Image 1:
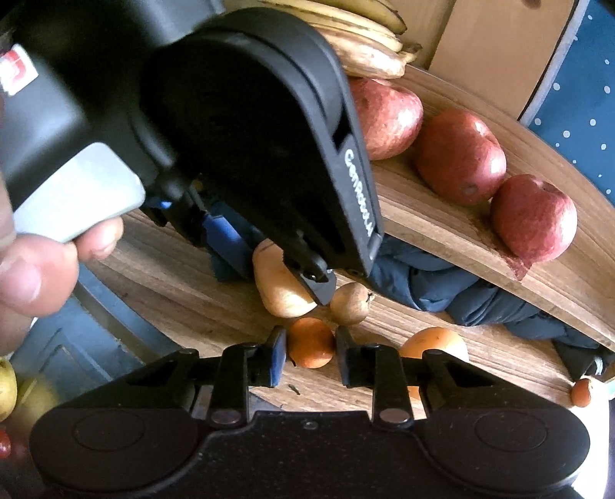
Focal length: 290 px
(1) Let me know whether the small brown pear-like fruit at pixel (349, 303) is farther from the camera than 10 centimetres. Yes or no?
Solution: yes
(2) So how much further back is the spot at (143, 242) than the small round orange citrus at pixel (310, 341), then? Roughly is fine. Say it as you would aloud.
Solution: six centimetres
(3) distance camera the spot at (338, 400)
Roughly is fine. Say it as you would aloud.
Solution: sixteen centimetres
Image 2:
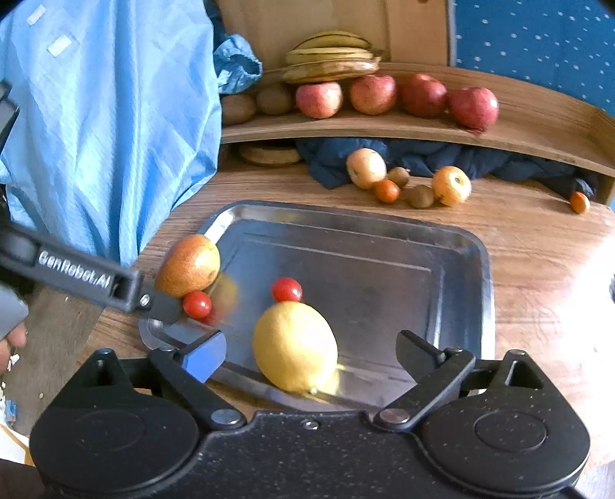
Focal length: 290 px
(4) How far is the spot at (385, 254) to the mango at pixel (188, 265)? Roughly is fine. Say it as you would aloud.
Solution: eighteen centimetres
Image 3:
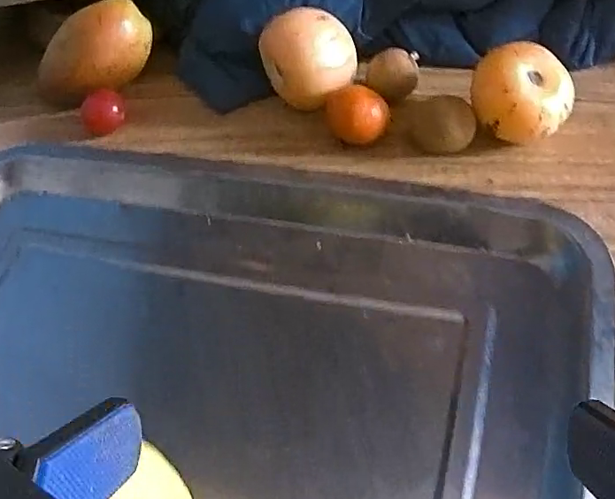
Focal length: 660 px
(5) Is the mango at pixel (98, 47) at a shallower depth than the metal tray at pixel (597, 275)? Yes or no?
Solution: no
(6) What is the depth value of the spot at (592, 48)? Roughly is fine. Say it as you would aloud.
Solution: thirty-three centimetres
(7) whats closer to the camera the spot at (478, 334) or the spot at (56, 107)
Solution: the spot at (478, 334)
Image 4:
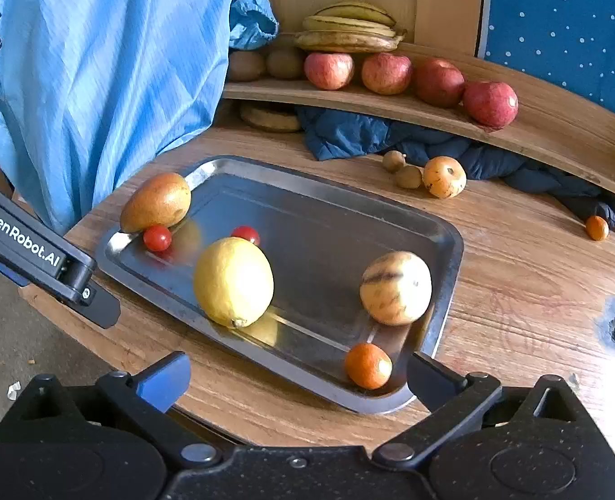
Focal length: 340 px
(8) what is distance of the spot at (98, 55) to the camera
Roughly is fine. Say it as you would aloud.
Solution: thirty centimetres
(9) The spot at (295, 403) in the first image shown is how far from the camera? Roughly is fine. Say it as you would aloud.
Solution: fifteen centimetres
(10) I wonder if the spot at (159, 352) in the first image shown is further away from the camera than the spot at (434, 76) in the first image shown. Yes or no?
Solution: no
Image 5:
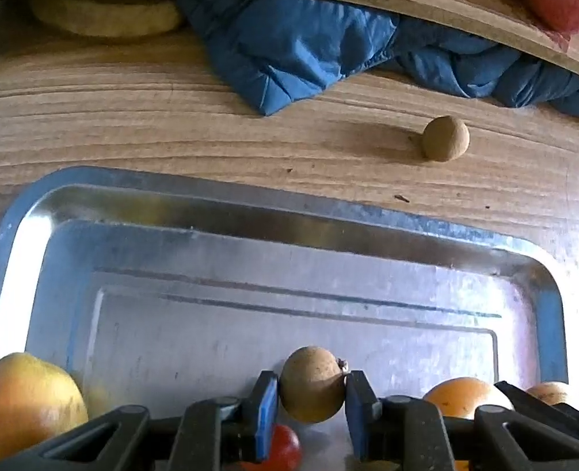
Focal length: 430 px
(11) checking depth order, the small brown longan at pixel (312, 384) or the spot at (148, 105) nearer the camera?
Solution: the small brown longan at pixel (312, 384)
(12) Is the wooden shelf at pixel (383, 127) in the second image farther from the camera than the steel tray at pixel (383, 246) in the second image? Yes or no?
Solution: yes
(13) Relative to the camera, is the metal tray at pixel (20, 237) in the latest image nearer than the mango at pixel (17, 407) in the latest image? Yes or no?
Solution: no
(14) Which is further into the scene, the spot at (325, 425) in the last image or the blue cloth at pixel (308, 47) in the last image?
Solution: the blue cloth at pixel (308, 47) in the last image
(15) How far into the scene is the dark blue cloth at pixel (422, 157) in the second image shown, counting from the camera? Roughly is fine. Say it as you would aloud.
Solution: thirty-five centimetres
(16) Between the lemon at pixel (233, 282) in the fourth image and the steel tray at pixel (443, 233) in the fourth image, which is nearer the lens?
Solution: the lemon
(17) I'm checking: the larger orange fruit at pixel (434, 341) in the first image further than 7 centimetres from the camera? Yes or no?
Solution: yes
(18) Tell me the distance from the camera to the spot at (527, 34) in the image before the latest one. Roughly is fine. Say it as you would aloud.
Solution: thirty-one centimetres
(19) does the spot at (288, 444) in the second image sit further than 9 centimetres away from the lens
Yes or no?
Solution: no
